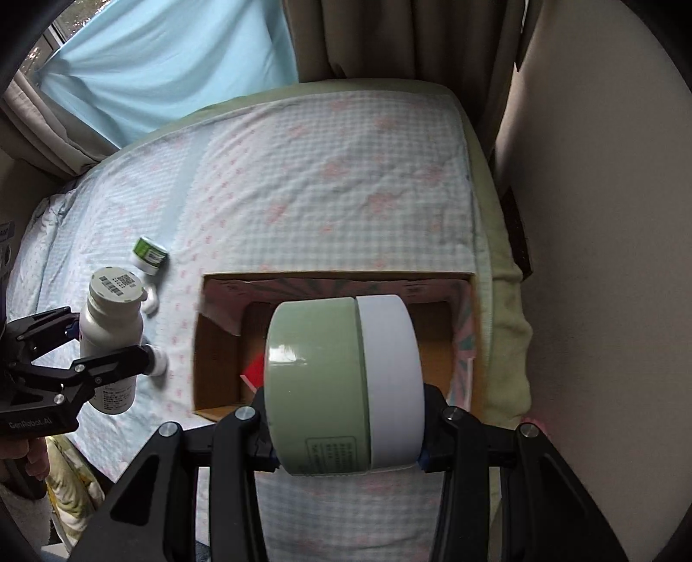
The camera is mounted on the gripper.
[INFO] range to the spot at pixel (434, 508) (millimetres): 261
[INFO] closer to viewer the spot at pixel (432, 391) vs the spot at pixel (308, 395): spot at pixel (308, 395)
[INFO] camera proximity the spot at pixel (385, 443) vs the spot at pixel (261, 212): spot at pixel (385, 443)
[INFO] the spot at pixel (218, 207) depth estimate (millimetres): 443
[INFO] measured depth of the spot at pixel (187, 341) (millimetres): 388
[INFO] dist the spot at pixel (308, 395) to the spot at pixel (432, 391) (millimetres): 49
